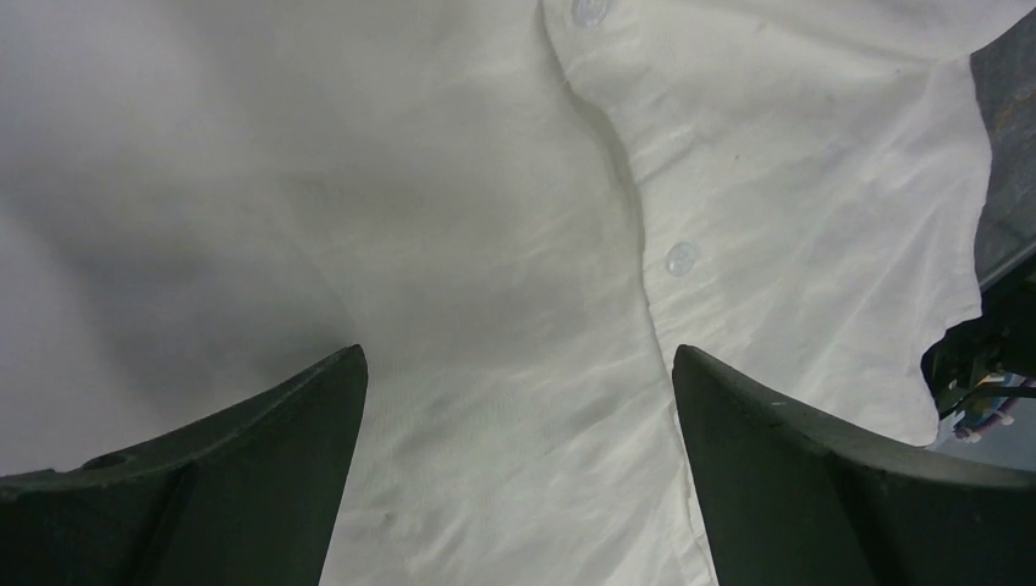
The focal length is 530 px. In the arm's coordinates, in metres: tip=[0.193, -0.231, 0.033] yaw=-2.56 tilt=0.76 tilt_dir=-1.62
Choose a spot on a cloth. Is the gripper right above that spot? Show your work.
Cloth: at (519, 192)
Where the gripper would land: (493, 341)
Offset right in the image ≈ 0.007 m
Offset up in the image ≈ 0.045 m
Image right, in the arm's axes = (cos(yaw), sin(yaw)) = (cos(-2.56), sin(-2.56)) = (-0.836, -0.549)
Image up, in the arm's axes = (-sin(yaw), cos(yaw)) = (0.549, -0.836)
Move = offset right × image right + offset up × image up = 0.007 × (-0.836, -0.549) + 0.045 × (0.549, -0.836) = (0.019, -0.041) m
Goal = tip + move = (0.193, -0.231) + (0.019, -0.041) = (0.212, -0.272) m
Length of the move = √(0.019² + (-0.041)²) = 0.045 m
Lined up (within 0.02 m)? 0.045 ≥ 0.02, so no
